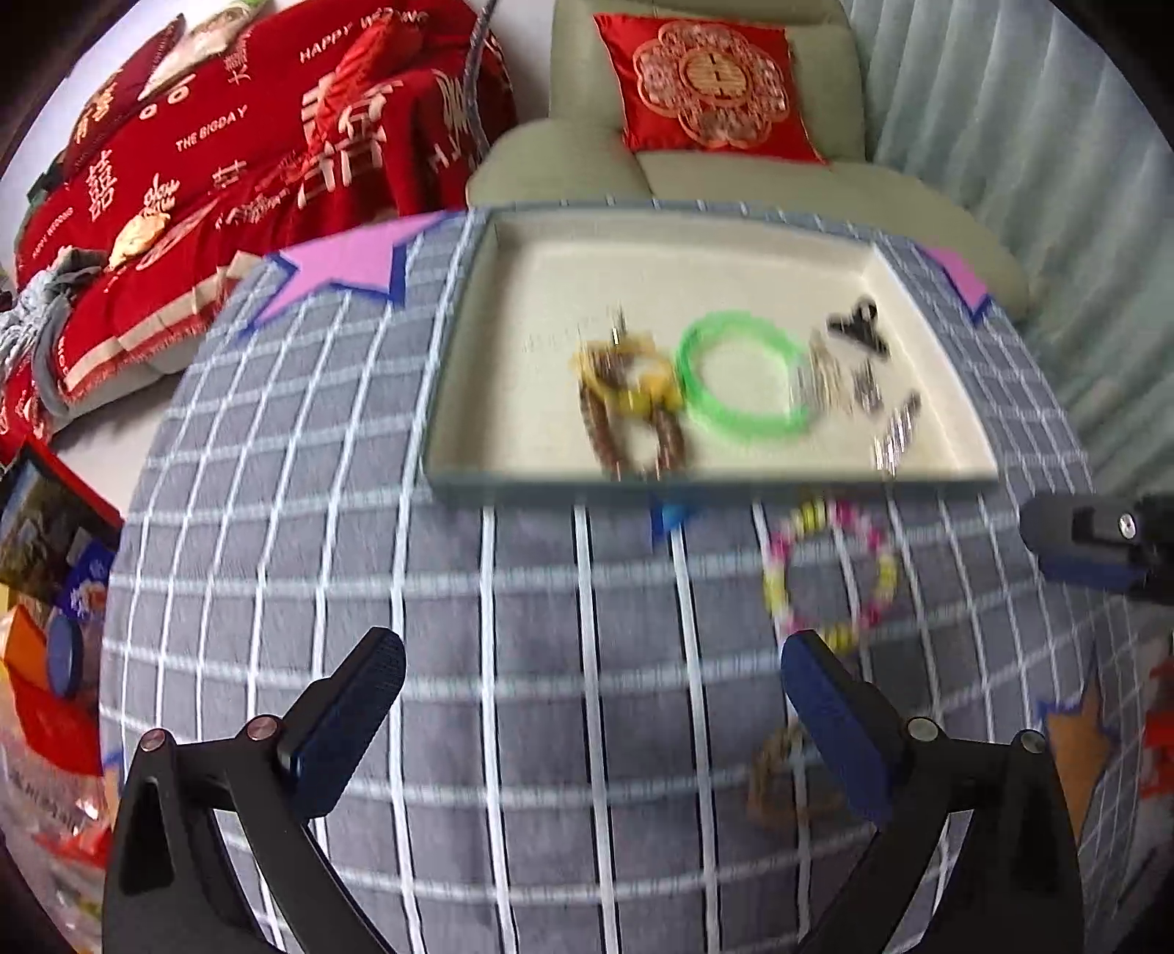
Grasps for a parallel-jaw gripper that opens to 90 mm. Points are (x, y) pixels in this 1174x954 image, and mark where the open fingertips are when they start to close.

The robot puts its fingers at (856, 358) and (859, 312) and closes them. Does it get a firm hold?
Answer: Yes

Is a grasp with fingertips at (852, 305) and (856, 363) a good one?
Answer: Yes

